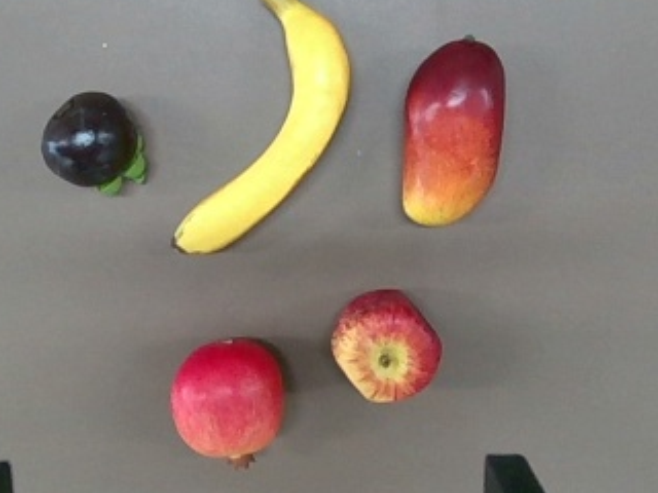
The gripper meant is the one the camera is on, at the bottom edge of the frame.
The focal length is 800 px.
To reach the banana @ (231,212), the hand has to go left.
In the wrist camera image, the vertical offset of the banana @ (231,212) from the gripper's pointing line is 6 mm up.
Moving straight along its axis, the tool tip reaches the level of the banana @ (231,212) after 365 mm.
